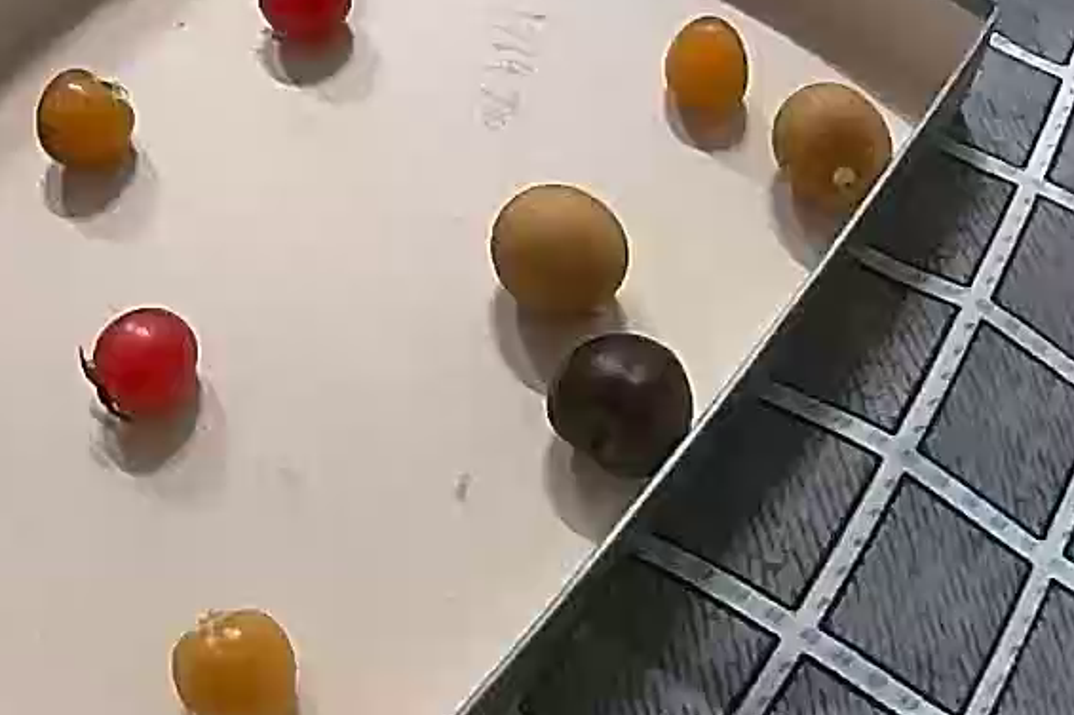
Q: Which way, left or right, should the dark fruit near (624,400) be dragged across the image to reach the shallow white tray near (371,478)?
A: left
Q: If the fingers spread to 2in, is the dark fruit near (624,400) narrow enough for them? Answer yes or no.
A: Yes
